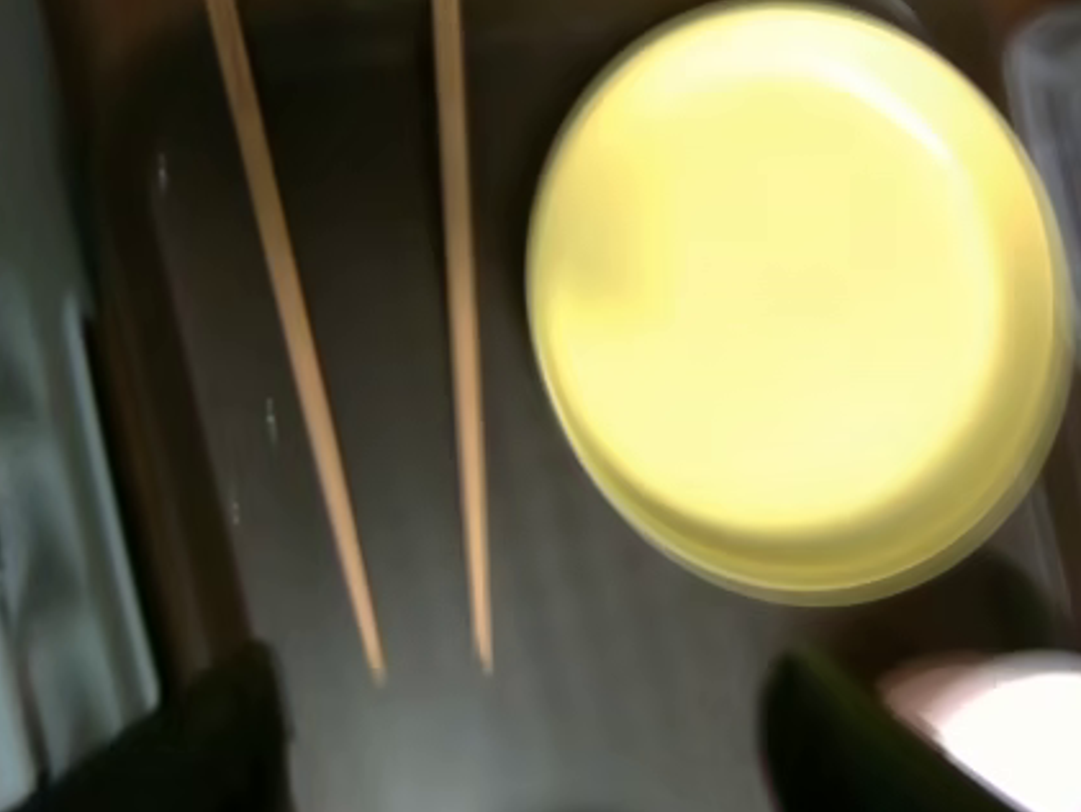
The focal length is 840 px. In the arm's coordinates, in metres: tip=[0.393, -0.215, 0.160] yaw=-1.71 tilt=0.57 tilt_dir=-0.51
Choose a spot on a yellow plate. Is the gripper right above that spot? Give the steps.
Yellow plate: pixel (797, 301)
Spot straight below the gripper: (402, 540)
Gap right in the image: about 0.129 m
Gap up in the image: about 0.079 m
Image right, in the arm's axes = (cos(yaw), sin(yaw)) = (cos(-1.71), sin(-1.71)) = (-0.139, -0.990)
Image up, in the arm's axes = (-sin(yaw), cos(yaw)) = (0.990, -0.139)
Move = gap right * image right + gap up * image up = 0.129 * (-0.139, -0.990) + 0.079 * (0.990, -0.139) = (0.060, -0.139) m
New position = tip + move = (0.393, -0.215) + (0.060, -0.139) = (0.453, -0.354) m
Distance to move = sqrt(0.060^2 + (-0.139)^2) = 0.151 m
Lined up (within 0.02 m)? 0.151 >= 0.02, so no
